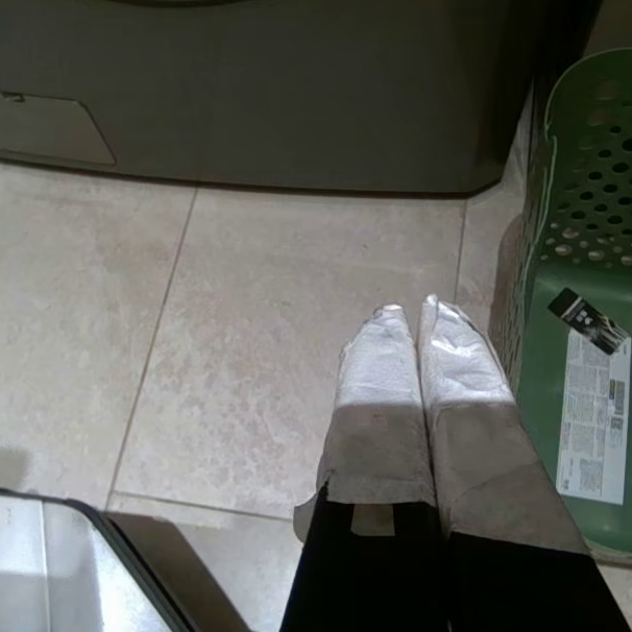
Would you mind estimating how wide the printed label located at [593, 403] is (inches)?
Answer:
Somewhere near 3 inches.
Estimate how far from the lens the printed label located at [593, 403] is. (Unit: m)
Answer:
That's 0.74 meters.
